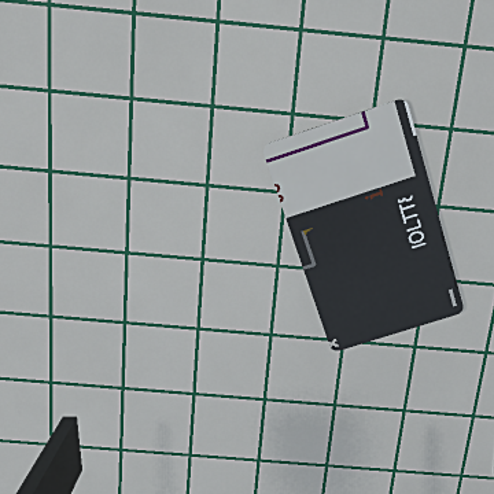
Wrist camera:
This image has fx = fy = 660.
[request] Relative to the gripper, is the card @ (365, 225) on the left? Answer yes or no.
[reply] No
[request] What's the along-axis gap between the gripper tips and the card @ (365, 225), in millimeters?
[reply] 103 millimeters
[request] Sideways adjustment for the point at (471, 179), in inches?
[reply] Right by 2.6 inches
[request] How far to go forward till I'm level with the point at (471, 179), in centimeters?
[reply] 10.5 centimeters
